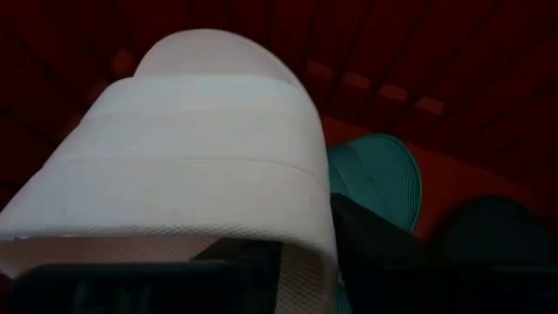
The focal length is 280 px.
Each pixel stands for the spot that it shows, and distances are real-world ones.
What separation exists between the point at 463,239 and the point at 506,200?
0.06m

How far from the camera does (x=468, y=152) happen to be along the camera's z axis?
0.862 ft

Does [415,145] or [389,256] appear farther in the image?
[415,145]

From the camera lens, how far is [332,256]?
8.2cm

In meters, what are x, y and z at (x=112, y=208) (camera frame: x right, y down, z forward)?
(-0.045, 0.013, 0.075)

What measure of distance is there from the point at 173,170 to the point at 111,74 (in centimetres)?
16.9

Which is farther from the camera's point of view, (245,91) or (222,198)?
(245,91)

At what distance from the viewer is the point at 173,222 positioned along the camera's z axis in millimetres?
72

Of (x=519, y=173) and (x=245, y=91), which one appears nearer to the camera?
(x=245, y=91)

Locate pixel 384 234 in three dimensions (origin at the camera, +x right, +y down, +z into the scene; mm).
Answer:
(26, 19, 71)

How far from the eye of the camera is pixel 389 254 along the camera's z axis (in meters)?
0.06

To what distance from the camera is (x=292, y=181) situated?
0.285ft

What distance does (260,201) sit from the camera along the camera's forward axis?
0.08m

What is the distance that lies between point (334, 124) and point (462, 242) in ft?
0.47

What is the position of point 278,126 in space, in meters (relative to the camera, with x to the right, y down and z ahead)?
(-0.001, -0.012, 0.100)

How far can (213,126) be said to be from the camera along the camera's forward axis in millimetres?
96

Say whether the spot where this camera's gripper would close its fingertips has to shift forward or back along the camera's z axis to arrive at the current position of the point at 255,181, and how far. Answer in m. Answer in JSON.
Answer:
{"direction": "back", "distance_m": 0.026}

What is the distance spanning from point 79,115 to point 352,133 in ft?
0.74

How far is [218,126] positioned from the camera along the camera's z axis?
97 mm

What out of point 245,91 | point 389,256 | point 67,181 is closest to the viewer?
point 389,256

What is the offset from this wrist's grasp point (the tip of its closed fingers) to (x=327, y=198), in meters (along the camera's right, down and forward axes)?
(0.006, -0.006, -0.014)

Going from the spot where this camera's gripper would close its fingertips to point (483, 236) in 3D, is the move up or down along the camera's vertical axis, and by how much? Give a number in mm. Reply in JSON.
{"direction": "down", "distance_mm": 40}

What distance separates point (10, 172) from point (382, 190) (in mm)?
242

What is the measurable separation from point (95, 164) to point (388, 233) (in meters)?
0.09

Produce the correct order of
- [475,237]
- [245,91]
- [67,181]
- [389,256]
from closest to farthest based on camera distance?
[389,256] < [67,181] < [245,91] < [475,237]

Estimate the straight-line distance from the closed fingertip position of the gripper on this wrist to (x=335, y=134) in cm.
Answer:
17.2

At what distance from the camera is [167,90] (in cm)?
10.7
